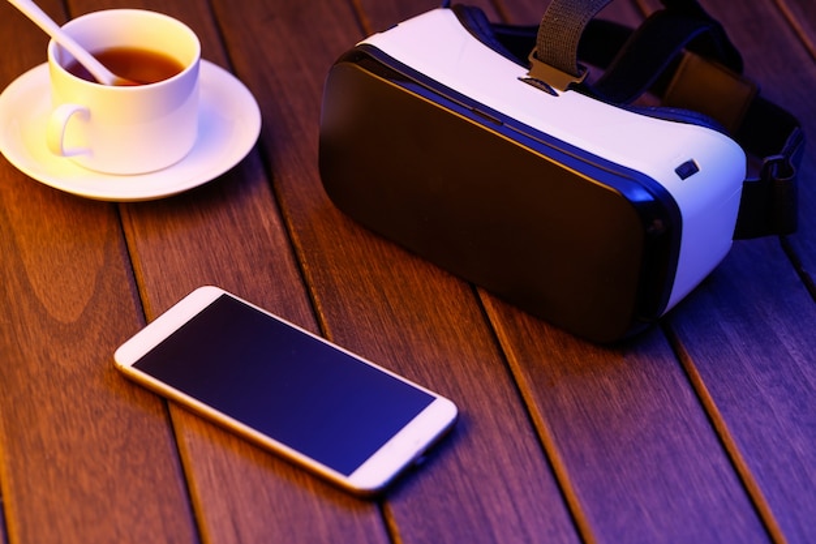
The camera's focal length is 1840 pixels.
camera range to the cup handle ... 88.3 centimetres
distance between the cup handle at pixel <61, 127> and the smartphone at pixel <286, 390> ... 17.4 centimetres
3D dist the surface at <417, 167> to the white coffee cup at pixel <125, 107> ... 14.5 centimetres
